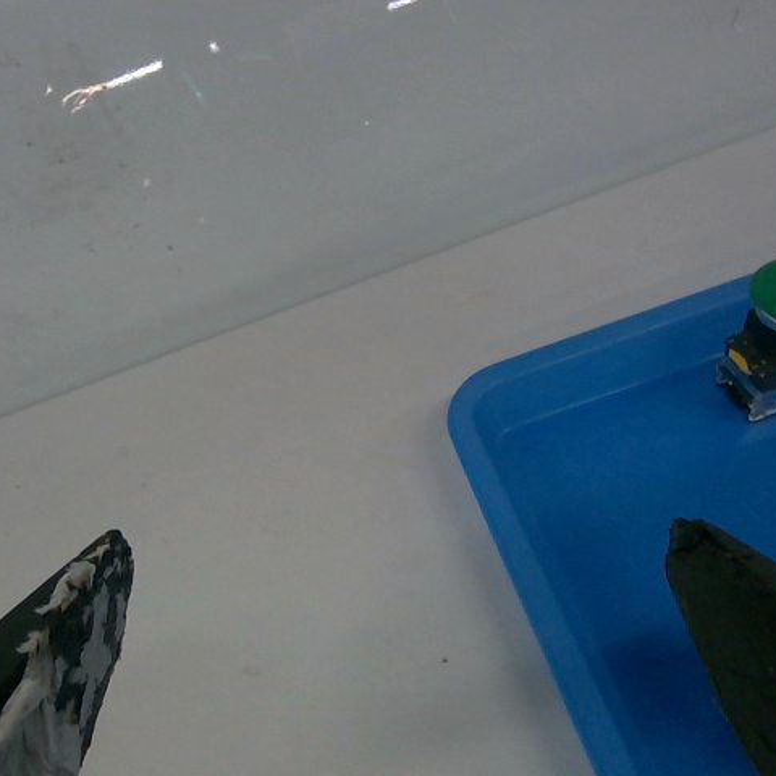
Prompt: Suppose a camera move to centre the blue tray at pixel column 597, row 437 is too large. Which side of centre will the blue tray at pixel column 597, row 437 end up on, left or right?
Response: left

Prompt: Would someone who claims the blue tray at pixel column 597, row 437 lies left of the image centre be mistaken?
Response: yes

